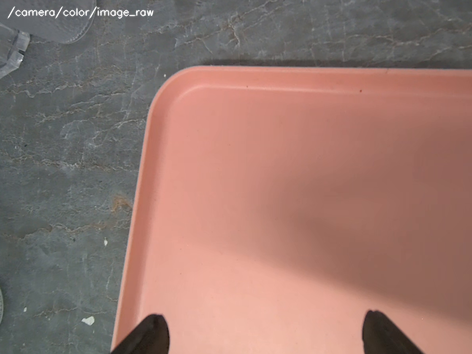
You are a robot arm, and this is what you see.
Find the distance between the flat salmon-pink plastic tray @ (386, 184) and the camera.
~5.7in

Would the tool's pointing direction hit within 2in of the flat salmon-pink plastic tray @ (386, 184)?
no

